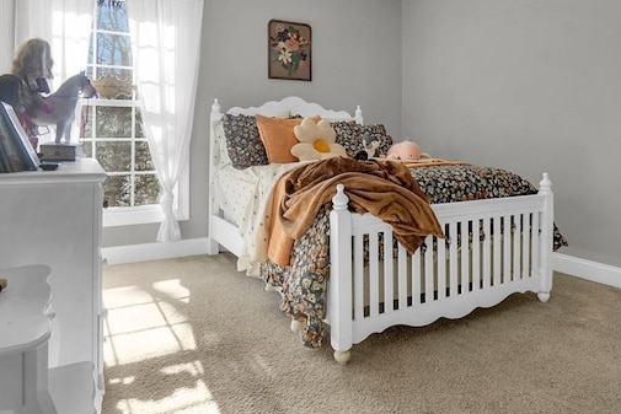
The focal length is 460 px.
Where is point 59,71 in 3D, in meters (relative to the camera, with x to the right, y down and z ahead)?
(-1.70, -0.92, 3.23)

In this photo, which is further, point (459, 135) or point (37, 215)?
point (459, 135)

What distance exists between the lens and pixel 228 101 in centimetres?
386

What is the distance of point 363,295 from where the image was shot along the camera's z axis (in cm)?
198

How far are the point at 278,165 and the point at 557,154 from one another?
6.49ft

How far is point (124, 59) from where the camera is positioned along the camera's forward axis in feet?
11.8

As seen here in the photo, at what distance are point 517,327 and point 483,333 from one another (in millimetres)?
197

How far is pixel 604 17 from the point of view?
280cm

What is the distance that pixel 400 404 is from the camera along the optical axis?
1609 mm

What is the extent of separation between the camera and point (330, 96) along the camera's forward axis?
4.28m

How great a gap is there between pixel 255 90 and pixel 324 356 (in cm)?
260

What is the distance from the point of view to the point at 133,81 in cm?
351

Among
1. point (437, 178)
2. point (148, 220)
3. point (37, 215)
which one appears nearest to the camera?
point (37, 215)

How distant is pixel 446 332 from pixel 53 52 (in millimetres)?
3046

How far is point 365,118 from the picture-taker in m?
4.48

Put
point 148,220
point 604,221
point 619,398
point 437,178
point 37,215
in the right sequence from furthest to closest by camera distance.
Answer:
point 148,220 → point 604,221 → point 437,178 → point 619,398 → point 37,215

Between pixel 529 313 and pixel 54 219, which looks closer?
pixel 54 219

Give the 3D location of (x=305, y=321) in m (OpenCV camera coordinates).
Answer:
(-0.02, 0.48, 1.96)

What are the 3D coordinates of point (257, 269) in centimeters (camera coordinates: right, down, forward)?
(-29, 34, 256)

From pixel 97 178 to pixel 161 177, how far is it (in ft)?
7.44

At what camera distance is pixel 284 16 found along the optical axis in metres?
4.01

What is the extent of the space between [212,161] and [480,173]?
2168 millimetres

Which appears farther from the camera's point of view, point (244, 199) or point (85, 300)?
point (244, 199)
